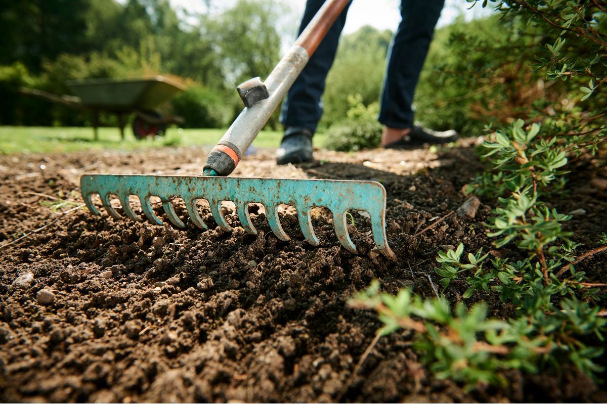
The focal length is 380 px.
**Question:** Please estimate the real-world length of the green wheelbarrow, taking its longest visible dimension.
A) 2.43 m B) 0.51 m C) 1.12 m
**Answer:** C)

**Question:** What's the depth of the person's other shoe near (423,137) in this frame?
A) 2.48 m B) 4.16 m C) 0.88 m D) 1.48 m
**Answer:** D)

